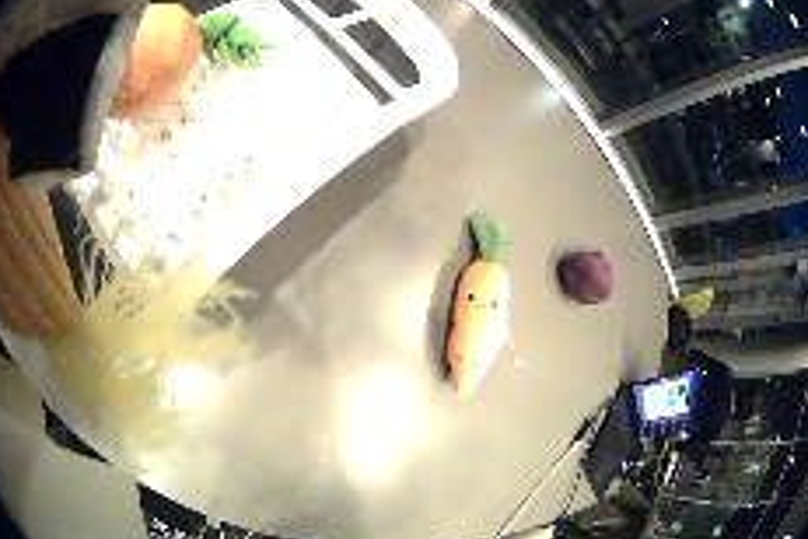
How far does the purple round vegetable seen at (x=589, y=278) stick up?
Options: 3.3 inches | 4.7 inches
3.3 inches
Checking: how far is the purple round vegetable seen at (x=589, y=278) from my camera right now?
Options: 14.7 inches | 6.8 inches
14.7 inches
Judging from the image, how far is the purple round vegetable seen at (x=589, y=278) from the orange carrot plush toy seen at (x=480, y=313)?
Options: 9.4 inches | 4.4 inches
9.4 inches
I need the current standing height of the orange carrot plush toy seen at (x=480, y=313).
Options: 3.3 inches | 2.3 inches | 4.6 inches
2.3 inches
